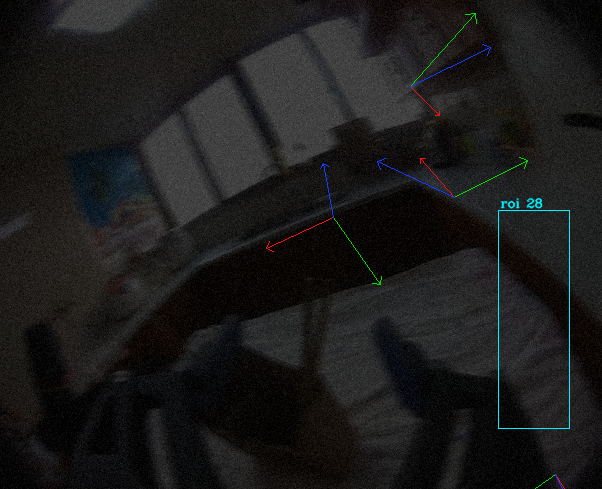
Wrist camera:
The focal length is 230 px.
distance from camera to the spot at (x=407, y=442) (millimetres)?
181

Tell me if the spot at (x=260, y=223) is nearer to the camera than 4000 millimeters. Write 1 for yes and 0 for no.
1

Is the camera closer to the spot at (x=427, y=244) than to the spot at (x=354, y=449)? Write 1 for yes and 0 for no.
0

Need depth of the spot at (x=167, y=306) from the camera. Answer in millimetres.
1132

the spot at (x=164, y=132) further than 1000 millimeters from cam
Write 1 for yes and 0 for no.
1

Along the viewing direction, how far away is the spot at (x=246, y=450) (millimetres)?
189

